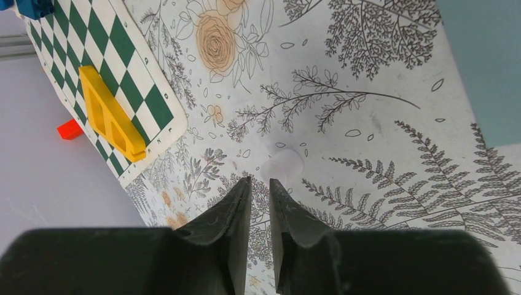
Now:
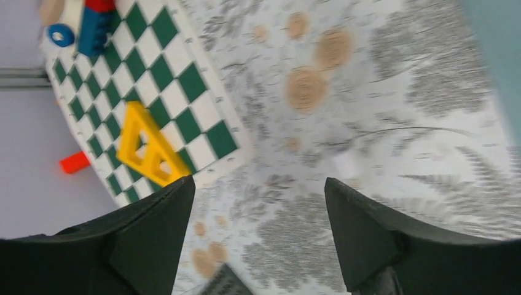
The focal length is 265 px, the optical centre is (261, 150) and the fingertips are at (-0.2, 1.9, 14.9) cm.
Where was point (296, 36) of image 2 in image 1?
out of view
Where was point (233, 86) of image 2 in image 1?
[154, 43]
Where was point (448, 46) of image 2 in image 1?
out of view
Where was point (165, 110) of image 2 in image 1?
[112, 75]
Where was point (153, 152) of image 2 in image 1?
[109, 121]
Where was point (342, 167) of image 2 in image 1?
[267, 144]
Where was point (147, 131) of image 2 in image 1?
[100, 99]
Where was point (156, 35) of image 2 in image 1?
out of view
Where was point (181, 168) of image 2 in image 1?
[133, 138]
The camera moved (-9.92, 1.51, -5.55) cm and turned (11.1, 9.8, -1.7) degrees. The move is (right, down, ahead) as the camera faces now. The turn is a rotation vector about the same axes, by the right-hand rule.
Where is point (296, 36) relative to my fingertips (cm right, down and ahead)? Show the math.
Match in image 1: out of view, so can't triangulate
Estimated depth ≈ 23.0 cm
Right of the camera = (x - centre x) × depth / focal length = (296 - 261) × 23.0 / 265 = 3.0 cm
Down from the camera = (y - centre y) × depth / focal length = (36 - 150) × 23.0 / 265 = -9.9 cm
Offset = (right, down, depth) - fingertips = (3.0, -9.9, 23.0) - (-0.2, 1.9, 14.9) = (3.2, -11.8, 8.1) cm
Between the fingers? no
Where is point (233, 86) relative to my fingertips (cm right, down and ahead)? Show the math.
Match in image 1: (154, 43)
Lens distortion: small
Without the rotation = (154, 43) rotated by (-11.1, -9.8, 1.7) degrees = (108, 89)
Parallax in x = 108 - 233 = -125 px
Pixels from centre = 108 - 261 = -153 px
Depth = (focal length × move right - pixels from centre × move ahead) / parallax = (265 × (-9.92) - (-153) × (-5.55)) / (-125) = (-2628.8 - 849.15) / (-125) = -3477.95 / (-125) = 27.8 cm
Right of the camera = (x - centre x) × depth / focal length = (233 - 261) × 27.8 / 265 = -2.9 cm
Down from the camera = (y - centre y) × depth / focal length = (86 - 150) × 27.8 / 265 = -6.7 cm
Offset = (right, down, depth) - fingertips = (-2.9, -6.7, 27.8) - (-0.2, 1.9, 14.9) = (-2.7, -8.6, 12.9) cm
Between the fingers? no
